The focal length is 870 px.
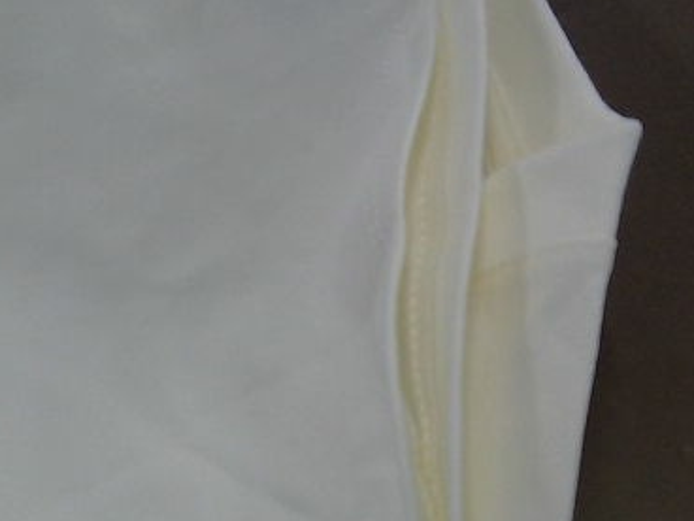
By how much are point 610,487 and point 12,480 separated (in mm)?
165

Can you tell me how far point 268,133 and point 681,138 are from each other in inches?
4.02

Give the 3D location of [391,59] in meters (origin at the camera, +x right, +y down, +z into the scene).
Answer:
(0.011, -0.050, 0.221)

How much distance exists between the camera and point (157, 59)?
23.5cm

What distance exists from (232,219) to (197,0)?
5.7cm

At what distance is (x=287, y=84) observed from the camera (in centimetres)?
22.7

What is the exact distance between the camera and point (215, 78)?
0.23 meters

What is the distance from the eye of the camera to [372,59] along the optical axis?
222 millimetres

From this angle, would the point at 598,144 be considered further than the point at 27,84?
No

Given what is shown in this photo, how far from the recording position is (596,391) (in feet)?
0.70

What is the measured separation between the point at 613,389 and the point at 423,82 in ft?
0.29

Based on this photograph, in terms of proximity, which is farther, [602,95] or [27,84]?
[27,84]

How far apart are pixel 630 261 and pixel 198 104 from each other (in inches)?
4.62

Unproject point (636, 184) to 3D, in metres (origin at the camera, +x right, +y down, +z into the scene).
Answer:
(0.070, -0.018, 0.211)

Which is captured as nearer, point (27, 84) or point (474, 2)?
point (474, 2)

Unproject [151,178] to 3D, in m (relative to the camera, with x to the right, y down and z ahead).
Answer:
(-0.052, -0.022, 0.237)

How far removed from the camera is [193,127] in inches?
9.19

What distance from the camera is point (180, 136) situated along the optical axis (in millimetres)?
234

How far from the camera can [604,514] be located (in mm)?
216

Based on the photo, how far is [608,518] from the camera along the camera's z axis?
0.22 meters

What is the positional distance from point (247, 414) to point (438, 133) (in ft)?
0.33
